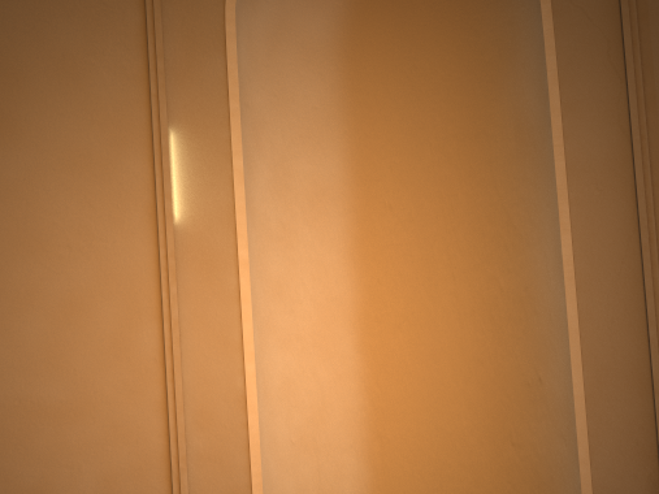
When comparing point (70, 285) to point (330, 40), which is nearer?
point (70, 285)

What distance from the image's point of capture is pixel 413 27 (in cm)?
393

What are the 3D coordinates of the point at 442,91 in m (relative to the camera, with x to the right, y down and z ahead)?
(0.37, -0.51, 3.88)

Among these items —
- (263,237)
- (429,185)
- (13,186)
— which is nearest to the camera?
(13,186)

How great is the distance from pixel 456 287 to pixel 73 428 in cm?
135

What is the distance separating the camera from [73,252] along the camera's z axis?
321 centimetres

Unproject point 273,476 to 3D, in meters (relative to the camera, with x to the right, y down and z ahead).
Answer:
(-0.17, 0.69, 3.42)

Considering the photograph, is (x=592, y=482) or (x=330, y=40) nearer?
(x=592, y=482)

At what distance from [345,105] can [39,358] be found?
138cm

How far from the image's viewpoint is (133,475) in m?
3.15

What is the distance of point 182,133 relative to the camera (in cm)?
335

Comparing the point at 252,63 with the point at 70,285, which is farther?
the point at 252,63

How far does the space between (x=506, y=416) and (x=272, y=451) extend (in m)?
0.76

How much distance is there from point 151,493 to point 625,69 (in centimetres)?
182

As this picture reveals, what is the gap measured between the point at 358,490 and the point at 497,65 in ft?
4.68

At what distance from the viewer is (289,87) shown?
3.80m

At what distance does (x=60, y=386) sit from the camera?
10.3ft

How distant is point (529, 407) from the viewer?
356 cm

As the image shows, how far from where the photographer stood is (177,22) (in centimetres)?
341

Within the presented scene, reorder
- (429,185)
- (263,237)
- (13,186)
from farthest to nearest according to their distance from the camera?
1. (429,185)
2. (263,237)
3. (13,186)

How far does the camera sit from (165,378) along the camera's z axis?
3.22 m

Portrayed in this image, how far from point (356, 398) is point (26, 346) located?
113 cm

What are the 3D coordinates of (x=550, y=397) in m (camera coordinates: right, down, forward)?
(0.66, 0.45, 3.48)
